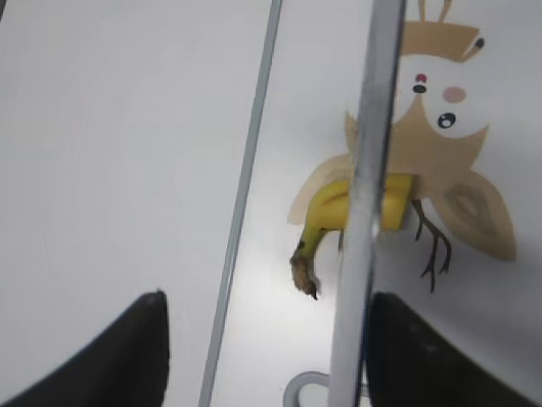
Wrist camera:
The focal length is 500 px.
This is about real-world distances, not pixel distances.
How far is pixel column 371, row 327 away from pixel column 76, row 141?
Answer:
About 34 centimetres.
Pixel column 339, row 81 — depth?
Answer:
About 34 centimetres.
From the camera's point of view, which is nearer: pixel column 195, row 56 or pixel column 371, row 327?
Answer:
Pixel column 371, row 327.
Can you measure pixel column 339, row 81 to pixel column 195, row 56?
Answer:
About 11 centimetres.
